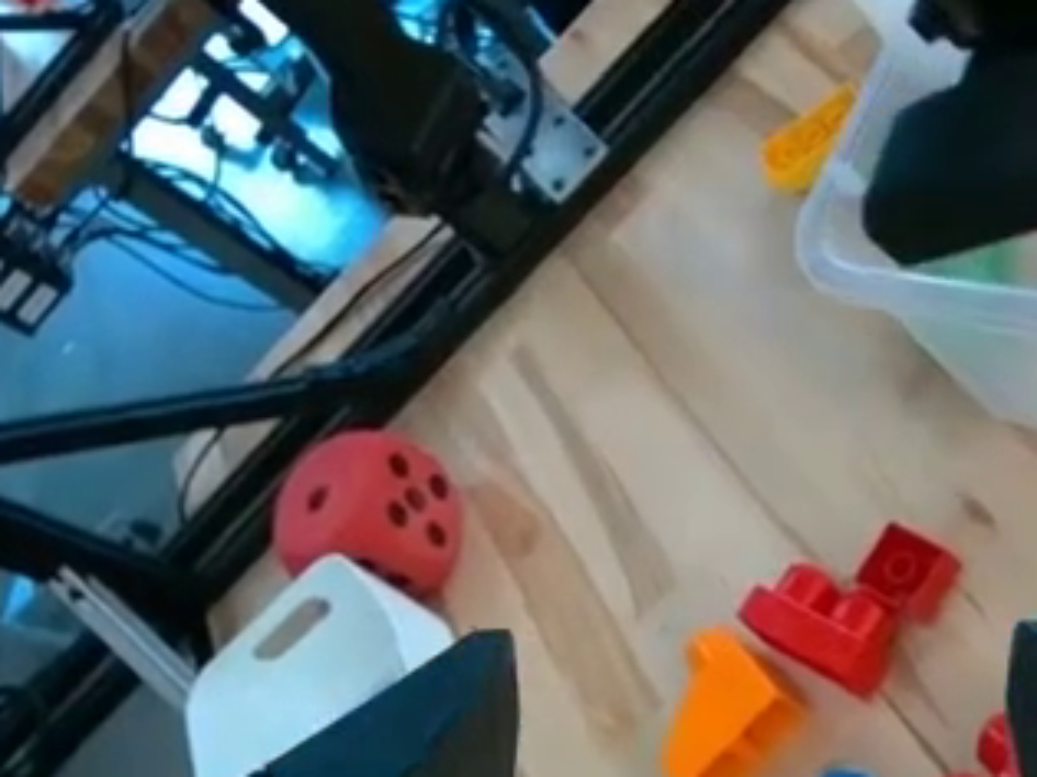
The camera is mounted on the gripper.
Query: Before I do anything, I need to know how wide the block located at x=742, y=709 is.
a) 6.3 centimetres
b) 18.1 centimetres
c) 10.7 centimetres
Result: a) 6.3 centimetres
Query: Work out how far the block located at x=742, y=709 is from the camera's viewpoint.
a) 82.6 centimetres
b) 46.6 centimetres
c) 146.3 centimetres
Result: b) 46.6 centimetres
